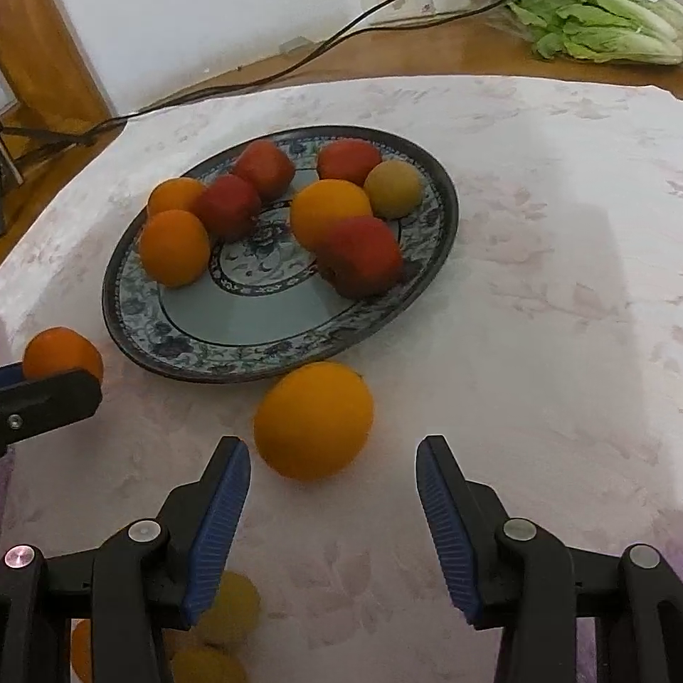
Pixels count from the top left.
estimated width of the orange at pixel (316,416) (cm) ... 3.9
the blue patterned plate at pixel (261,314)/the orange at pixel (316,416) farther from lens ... blue patterned plate
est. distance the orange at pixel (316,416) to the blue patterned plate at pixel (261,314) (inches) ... 2.8
